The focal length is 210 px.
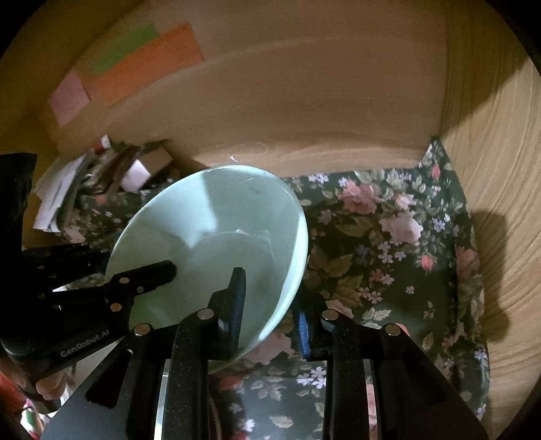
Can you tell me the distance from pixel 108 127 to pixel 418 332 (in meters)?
0.534

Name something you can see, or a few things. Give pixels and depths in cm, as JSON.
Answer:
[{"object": "floral cloth", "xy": [389, 244], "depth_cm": 19.8}, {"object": "wooden back wall", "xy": [304, 102], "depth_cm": 22.7}]

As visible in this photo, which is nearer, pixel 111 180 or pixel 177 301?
pixel 177 301

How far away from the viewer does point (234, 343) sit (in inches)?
2.82

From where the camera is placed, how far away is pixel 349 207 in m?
0.254

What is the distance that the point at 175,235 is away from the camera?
170 mm

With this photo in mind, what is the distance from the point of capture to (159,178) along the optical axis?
0.296 m

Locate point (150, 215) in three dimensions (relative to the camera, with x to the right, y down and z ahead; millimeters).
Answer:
(-97, -8, 159)

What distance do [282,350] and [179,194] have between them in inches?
6.32

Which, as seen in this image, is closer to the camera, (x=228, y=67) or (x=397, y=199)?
(x=228, y=67)

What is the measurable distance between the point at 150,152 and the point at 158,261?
0.209 m

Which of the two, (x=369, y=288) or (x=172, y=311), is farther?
(x=369, y=288)

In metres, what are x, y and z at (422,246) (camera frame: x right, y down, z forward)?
(0.173, 0.024, 0.180)

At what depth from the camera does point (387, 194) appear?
0.821 feet

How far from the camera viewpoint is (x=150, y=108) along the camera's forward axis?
0.253 meters

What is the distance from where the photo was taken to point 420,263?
170 millimetres

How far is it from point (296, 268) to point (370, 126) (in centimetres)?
24.0

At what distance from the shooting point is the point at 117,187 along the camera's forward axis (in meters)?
0.268
